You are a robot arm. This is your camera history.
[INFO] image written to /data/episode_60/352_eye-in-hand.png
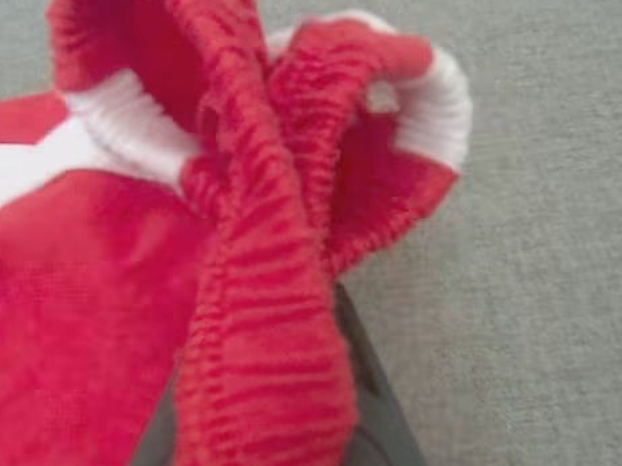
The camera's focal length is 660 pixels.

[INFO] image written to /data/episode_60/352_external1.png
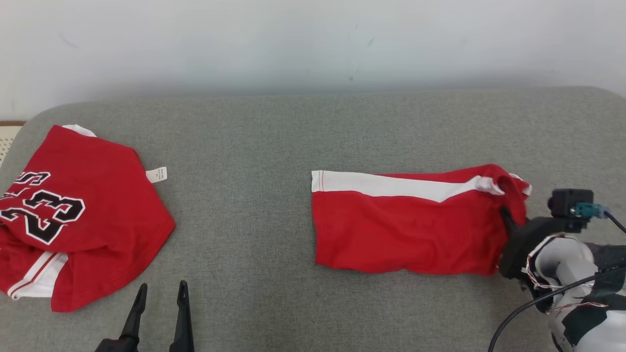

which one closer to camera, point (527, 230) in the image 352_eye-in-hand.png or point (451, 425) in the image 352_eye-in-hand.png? Point (451, 425) in the image 352_eye-in-hand.png
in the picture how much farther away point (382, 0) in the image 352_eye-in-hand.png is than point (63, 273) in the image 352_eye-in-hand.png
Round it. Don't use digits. Five centimetres
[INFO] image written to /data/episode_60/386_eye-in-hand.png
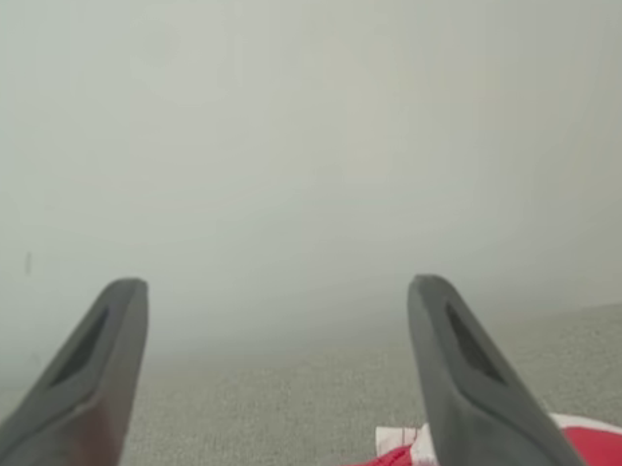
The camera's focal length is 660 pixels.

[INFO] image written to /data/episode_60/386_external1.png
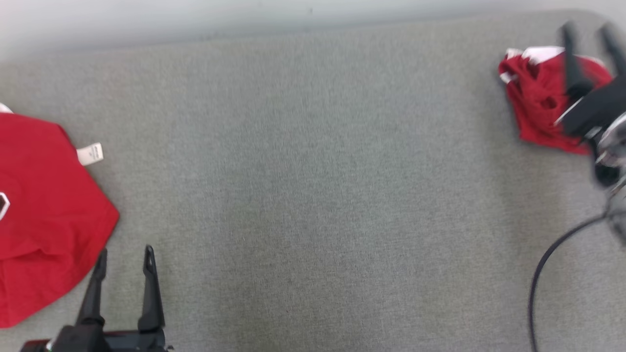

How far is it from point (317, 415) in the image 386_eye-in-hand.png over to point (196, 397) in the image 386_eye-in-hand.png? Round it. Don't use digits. Five centimetres
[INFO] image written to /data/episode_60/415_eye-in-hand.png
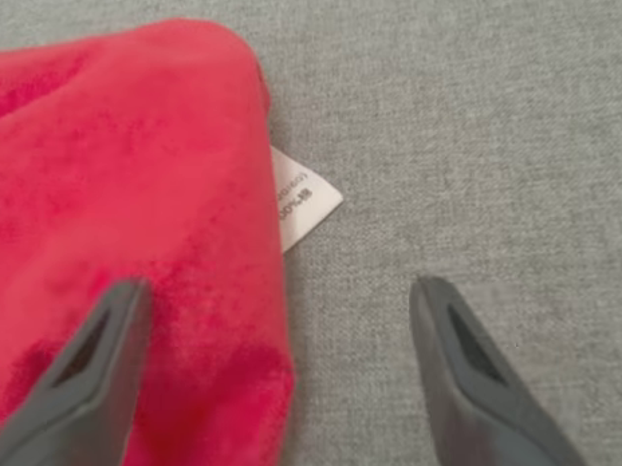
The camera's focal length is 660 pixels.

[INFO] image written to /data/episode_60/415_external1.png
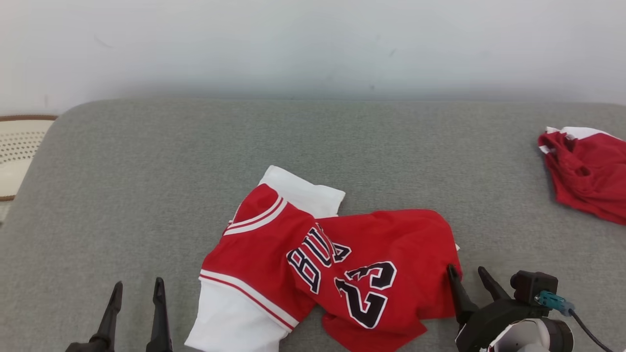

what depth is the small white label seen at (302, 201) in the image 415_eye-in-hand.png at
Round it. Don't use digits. Fourteen centimetres
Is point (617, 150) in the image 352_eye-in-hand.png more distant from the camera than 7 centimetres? Yes
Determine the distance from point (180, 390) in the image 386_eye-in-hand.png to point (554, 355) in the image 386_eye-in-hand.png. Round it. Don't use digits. Seventeen centimetres
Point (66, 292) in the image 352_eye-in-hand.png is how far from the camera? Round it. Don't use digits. Fourteen centimetres
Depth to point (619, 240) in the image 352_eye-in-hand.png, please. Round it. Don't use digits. Fifteen centimetres
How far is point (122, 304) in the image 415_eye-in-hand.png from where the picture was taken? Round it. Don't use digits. Ten centimetres
